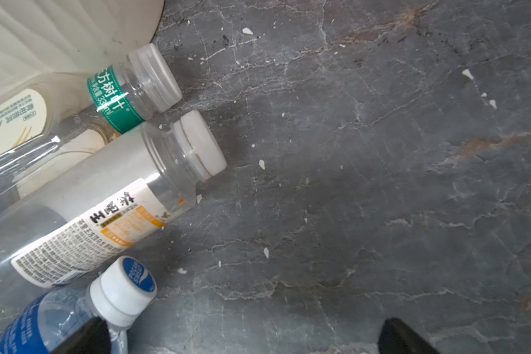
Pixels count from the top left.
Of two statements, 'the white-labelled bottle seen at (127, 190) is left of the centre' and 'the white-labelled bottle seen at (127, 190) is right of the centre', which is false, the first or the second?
The second.

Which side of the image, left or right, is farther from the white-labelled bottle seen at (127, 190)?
Right.

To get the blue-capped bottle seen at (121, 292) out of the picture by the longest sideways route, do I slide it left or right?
Right.

